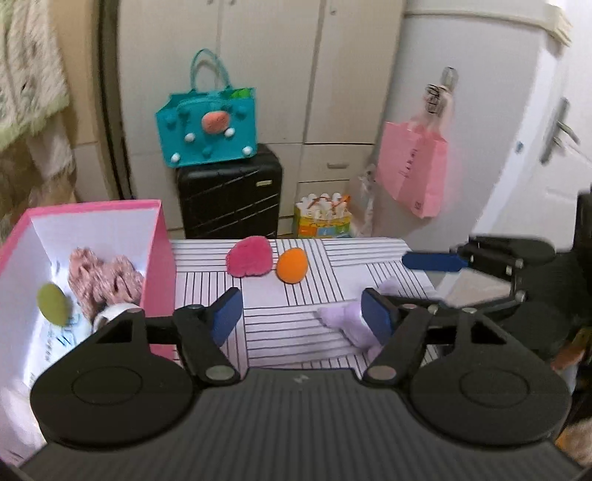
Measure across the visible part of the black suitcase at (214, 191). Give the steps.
Real size ~ 33.0 cm
Endpoints: (178, 192), (280, 191)
Size in pixels = sqrt((280 - 178)**2 + (192 - 191)**2) = 102 px
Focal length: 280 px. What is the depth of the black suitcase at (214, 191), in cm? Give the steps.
Distance = focal length * real size / size in pixels = 280 * 33.0 / 102 = 90.6 cm
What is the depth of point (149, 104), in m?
0.76
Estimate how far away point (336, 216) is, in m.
1.19
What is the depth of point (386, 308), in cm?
11.0
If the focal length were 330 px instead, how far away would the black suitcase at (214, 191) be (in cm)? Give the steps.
Distance = focal length * real size / size in pixels = 330 * 33.0 / 102 = 106.8 cm
